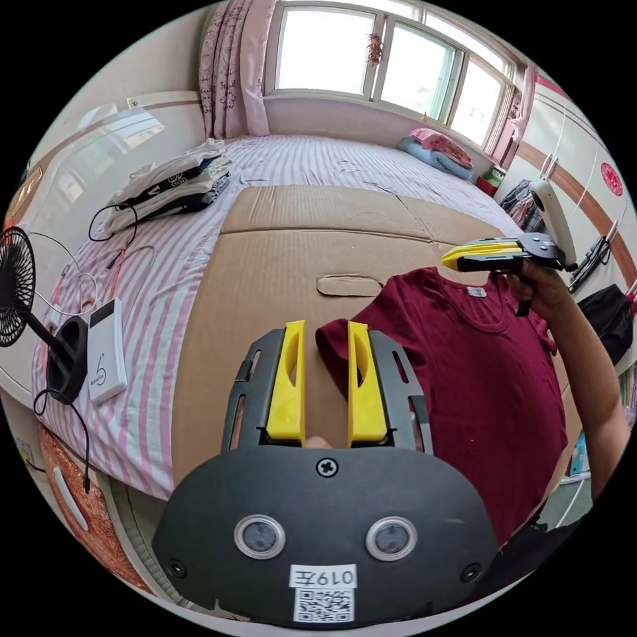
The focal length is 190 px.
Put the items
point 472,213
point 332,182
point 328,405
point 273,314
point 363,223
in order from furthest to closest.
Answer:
point 472,213 > point 332,182 > point 363,223 > point 273,314 > point 328,405

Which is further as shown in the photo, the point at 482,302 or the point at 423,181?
the point at 423,181

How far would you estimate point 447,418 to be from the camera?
18.8 cm

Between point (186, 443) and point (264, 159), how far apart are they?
3.426 ft

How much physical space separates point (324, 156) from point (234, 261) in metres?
0.92

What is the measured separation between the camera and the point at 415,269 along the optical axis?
1.080ft

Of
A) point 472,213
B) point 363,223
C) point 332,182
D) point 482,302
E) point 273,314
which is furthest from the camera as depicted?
point 472,213

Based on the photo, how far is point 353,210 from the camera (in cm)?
41.3

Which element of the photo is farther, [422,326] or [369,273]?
[369,273]

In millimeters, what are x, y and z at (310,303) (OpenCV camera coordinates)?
(-16, -27, 262)

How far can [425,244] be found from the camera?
38.2 cm

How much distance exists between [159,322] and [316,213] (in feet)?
1.26

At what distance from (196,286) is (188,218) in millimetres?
281

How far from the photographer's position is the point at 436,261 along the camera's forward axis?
0.35m

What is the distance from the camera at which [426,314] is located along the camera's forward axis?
0.876ft

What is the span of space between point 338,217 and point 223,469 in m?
0.45

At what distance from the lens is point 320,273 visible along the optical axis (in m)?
0.29

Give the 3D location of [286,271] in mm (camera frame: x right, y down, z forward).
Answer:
(-55, -82, 290)

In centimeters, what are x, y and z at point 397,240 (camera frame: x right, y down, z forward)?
(16.7, -18.1, 37.0)

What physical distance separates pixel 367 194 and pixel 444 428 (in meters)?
0.60

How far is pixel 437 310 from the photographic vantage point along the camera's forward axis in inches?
10.76

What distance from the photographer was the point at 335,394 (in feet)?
0.66

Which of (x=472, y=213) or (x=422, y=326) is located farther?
(x=472, y=213)
